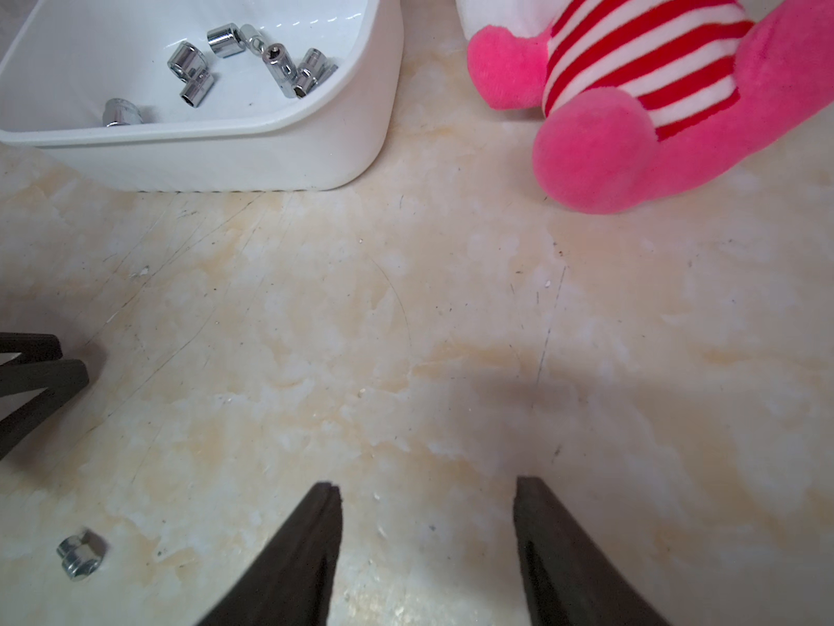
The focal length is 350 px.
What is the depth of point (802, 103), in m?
0.12
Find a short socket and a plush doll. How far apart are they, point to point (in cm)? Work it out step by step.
Short socket: at (192, 94), depth ≈ 26.3 cm
Plush doll: at (667, 87), depth ≈ 13.3 cm
Gap in the image plane ≈ 27.6 cm
Depth gap = 26.3 - 13.3 = 13.0 cm
Straight-line distance = sqrt(gap in the image plane^2 + depth gap^2) = sqrt(27.6^2 + 13.0^2) = 30.5 cm
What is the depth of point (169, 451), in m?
0.19
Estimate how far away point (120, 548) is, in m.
0.18
